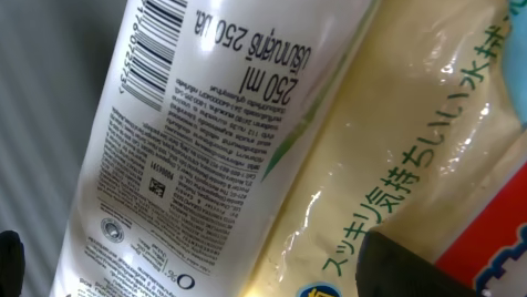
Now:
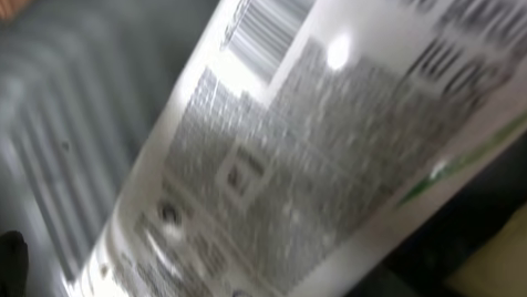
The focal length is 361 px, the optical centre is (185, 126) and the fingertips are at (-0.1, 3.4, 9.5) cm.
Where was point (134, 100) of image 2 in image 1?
[5, 89]
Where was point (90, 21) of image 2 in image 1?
out of view
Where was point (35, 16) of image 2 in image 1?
out of view
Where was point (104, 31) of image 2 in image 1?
out of view
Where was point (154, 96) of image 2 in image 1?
[23, 85]
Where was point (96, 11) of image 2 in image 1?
out of view
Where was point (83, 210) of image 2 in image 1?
out of view
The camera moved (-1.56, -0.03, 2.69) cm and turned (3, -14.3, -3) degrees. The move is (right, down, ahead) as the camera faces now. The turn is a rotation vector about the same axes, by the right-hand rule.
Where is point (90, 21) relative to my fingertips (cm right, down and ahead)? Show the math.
Same point in image 1: out of view, so can't triangulate
Depth ~ 12.8 cm
Right of the camera = (x - centre x) * depth / focal length = (90 - 185) * 12.8 / 361 = -3.4 cm
Down from the camera = (y - centre y) * depth / focal length = (21 - 126) * 12.8 / 361 = -3.7 cm
From the fingertips = (right, down, depth) - fingertips = (-3.4, -3.7, 12.8) - (-0.1, 3.4, 9.5) = (-3.3, -7.1, 3.3) cm
If I closed now, would that point be between the fingertips? no
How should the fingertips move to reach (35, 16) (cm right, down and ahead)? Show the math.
Same point in image 1: out of view, so can't triangulate
Depth ~ 12.7 cm
Right of the camera = (x - centre x) * depth / focal length = (35 - 185) * 12.7 / 361 = -5.3 cm
Down from the camera = (y - centre y) * depth / focal length = (16 - 126) * 12.7 / 361 = -3.9 cm
From the fingertips = (right, down, depth) - fingertips = (-5.3, -3.9, 12.7) - (-0.1, 3.4, 9.5) = (-5.2, -7.3, 3.2) cm
If I closed now, would that point be between the fingertips? no
